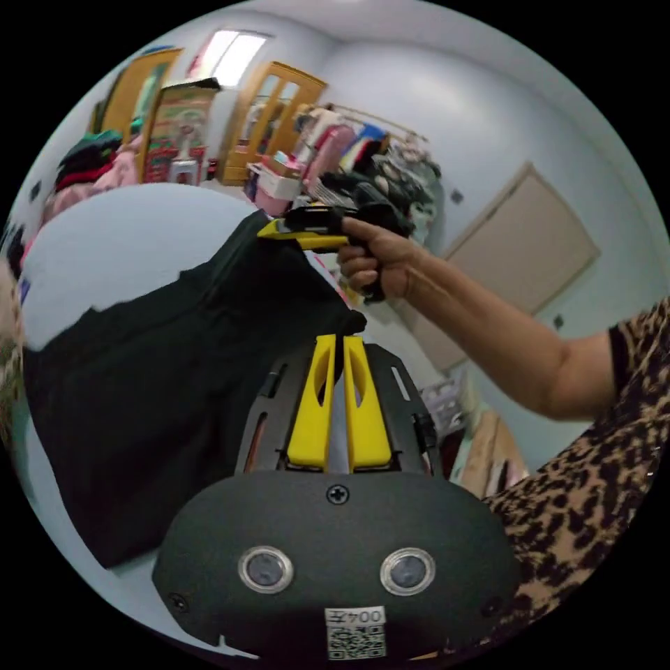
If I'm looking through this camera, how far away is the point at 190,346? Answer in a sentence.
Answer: The point at 190,346 lies at roughly 0.8 feet from the camera.
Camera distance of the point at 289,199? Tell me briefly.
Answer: The depth at the point at 289,199 is 6.4 feet.
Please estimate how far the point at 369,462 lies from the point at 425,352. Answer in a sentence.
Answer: The vector from the point at 369,462 to the point at 425,352 has a length of 7.8 feet.
